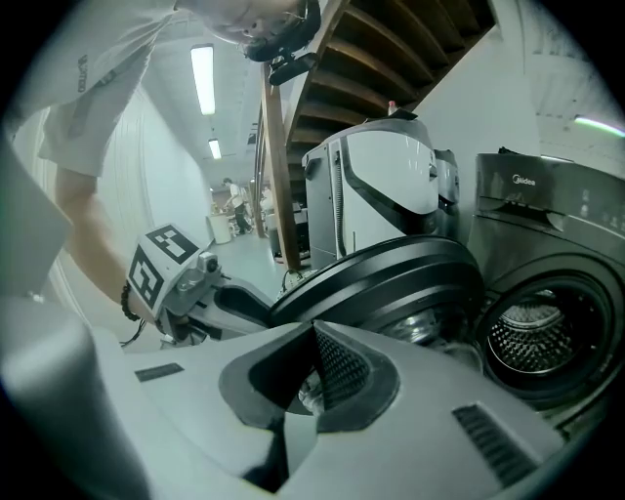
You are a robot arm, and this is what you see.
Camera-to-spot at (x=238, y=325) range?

approx. 0.4 ft

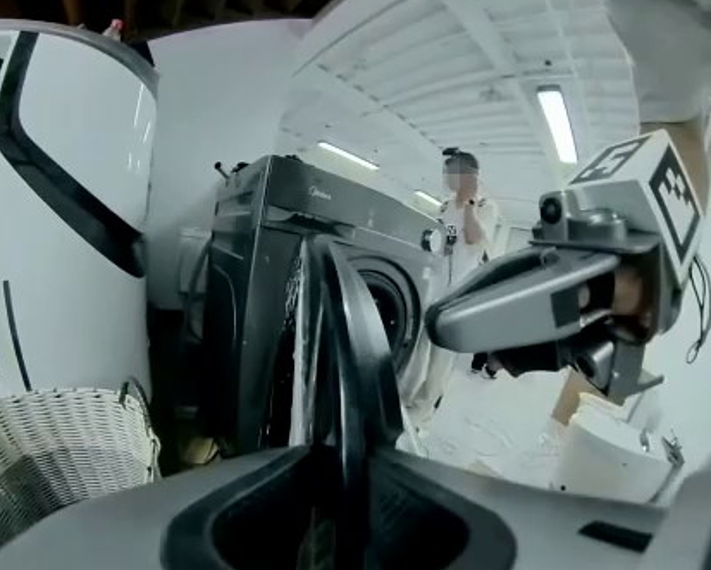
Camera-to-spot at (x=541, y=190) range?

approx. 12.3 ft

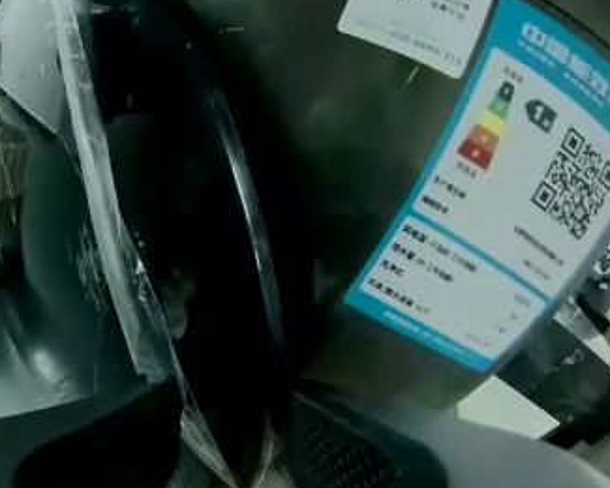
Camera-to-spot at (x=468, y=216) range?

approx. 0.3 ft

